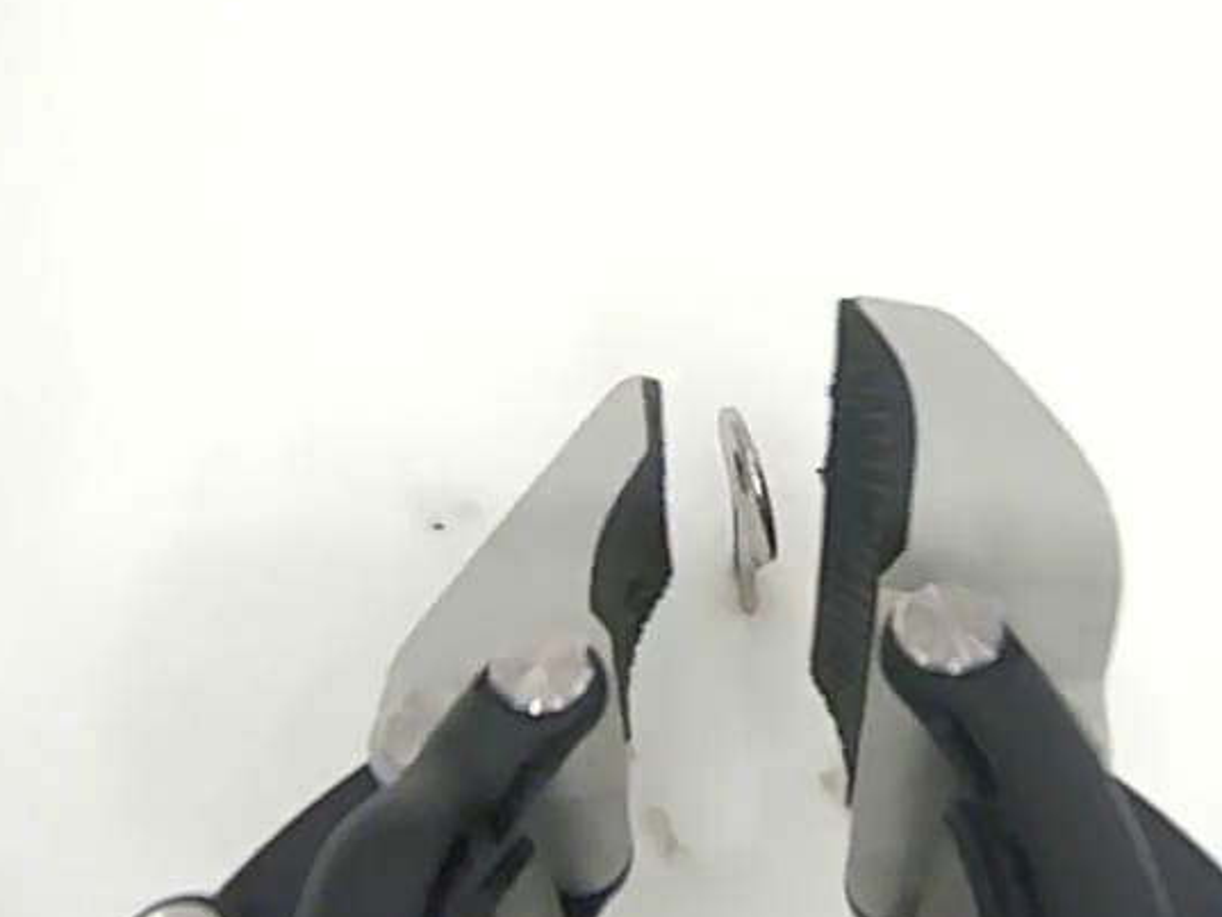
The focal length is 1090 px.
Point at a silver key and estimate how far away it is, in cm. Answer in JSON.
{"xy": [747, 504], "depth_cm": 14.4}
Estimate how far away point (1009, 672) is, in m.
0.080
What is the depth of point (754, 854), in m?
0.141
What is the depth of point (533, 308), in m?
0.148
